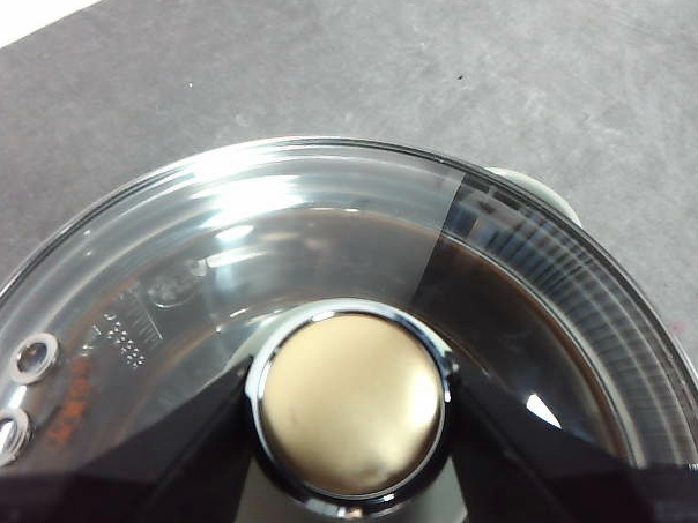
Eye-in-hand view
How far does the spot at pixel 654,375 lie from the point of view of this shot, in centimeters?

Approximately 16.4 centimeters

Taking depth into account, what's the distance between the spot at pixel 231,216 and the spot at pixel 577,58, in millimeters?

Approximately 417 millimeters

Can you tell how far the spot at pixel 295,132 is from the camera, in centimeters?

Approximately 41.4 centimeters

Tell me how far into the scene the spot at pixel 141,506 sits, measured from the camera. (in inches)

Approximately 2.7 inches

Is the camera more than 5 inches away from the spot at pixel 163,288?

Yes

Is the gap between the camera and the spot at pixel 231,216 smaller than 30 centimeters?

Yes

